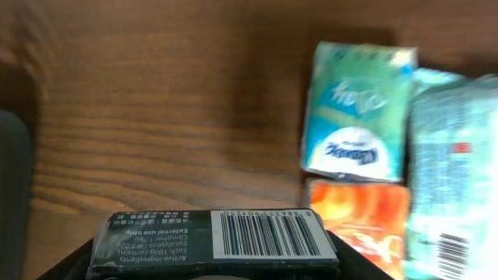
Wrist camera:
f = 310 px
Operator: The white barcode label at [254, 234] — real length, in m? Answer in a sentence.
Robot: That's around 0.027 m.
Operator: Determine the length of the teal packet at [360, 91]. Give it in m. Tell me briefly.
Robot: Around 0.074 m, longest side.
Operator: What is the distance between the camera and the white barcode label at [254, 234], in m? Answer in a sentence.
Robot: It's 0.073 m away.
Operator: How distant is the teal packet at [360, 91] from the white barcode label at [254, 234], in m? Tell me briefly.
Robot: About 0.127 m.
